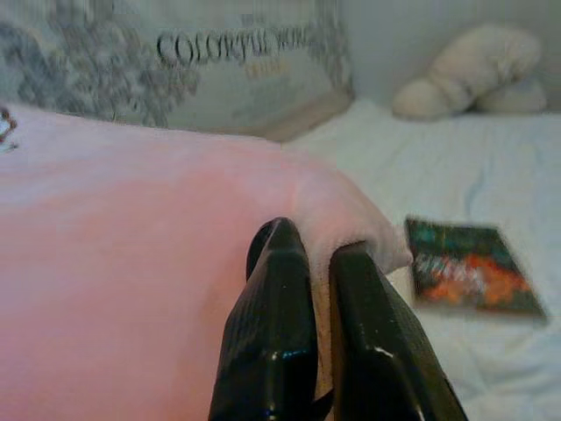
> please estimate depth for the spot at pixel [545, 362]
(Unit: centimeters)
35.5 centimeters
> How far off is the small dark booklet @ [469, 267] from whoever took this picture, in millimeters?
470 millimeters
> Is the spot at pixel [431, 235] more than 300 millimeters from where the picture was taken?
yep
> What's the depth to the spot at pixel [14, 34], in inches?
20.1 inches
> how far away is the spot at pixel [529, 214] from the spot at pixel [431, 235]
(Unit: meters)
0.193 meters
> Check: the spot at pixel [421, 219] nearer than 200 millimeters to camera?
nope
